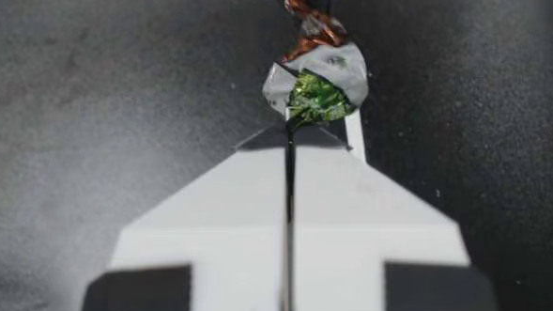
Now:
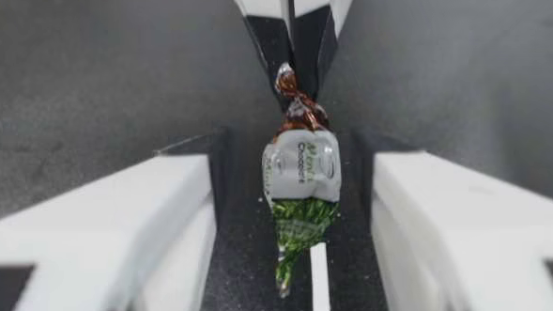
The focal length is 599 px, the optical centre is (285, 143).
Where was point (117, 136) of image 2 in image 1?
[140, 16]
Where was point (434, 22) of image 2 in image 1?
out of view
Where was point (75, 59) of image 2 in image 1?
out of view
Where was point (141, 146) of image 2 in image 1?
[164, 24]
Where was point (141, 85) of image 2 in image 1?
out of view
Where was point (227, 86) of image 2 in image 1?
out of view
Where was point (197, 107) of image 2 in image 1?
out of view
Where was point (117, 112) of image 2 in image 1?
out of view
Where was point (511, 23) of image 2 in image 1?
out of view
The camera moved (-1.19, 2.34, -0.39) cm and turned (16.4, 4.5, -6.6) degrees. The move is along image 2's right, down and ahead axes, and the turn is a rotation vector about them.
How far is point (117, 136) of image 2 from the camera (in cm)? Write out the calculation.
Match in image 1: (140, 16)
Lens distortion: small
Corrected for the turn = (140, 16) rotated by (-16.4, -4.5, 6.6) degrees = (99, 170)
Disparity in y = 170 − 136 = 34 px
Pixels from centre = 170 − 143 = 27 px
Depth = (focal length × move down − pixels from centre × move ahead) / disparity = (599 × 2.34 − 27 × (-0.39)) / 34 = (1401.66 − (-10.53)) / 34 = 1412.19 / 34 = 41.5 cm
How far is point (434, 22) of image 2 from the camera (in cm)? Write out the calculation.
Match in image 1: out of view, so can't triangulate
Depth by eye ≈ 47.7 cm
